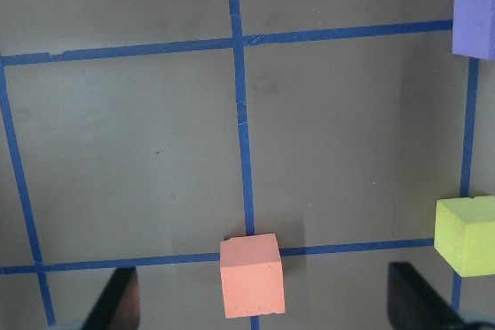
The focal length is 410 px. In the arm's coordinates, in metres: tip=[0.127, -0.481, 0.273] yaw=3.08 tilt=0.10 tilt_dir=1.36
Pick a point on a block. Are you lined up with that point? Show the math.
Block: pixel (250, 258)
Going straight down, the gripper lands at: (245, 130)
Offset right in the image: about 0.004 m
Offset up in the image: about -0.125 m
Image right, in the arm's axes = (cos(yaw), sin(yaw)) = (cos(3.08), sin(3.08)) = (-0.998, 0.062)
Image up, in the arm's axes = (-sin(yaw), cos(yaw)) = (-0.062, -0.998)
Move = offset right * image right + offset up * image up = 0.004 * (-0.998, 0.062) + (-0.125) * (-0.062, -0.998) = (0.004, 0.125) m
Target = tip + move = (0.127, -0.481) + (0.004, 0.125) = (0.131, -0.356) m
Length of the move = sqrt(0.004^2 + 0.125^2) = 0.125 m
Lined up (within 0.02 m)? 0.125 >= 0.02, so no
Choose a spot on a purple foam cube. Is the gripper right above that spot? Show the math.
Purple foam cube: pixel (482, 11)
Going straight down, the gripper lands at: (245, 130)
Offset right in the image: about 0.209 m
Offset up in the image: about 0.115 m
Image right, in the arm's axes = (cos(yaw), sin(yaw)) = (cos(3.08), sin(3.08)) = (-0.998, 0.062)
Image up, in the arm's axes = (-sin(yaw), cos(yaw)) = (-0.062, -0.998)
Move = offset right * image right + offset up * image up = 0.209 * (-0.998, 0.062) + 0.115 * (-0.062, -0.998) = (-0.216, -0.102) m
Target = tip + move = (0.127, -0.481) + (-0.216, -0.102) = (-0.089, -0.583) m
Length of the move = sqrt((-0.216)^2 + (-0.102)^2) = 0.239 m
Lined up (within 0.02 m)? 0.239 >= 0.02, so no
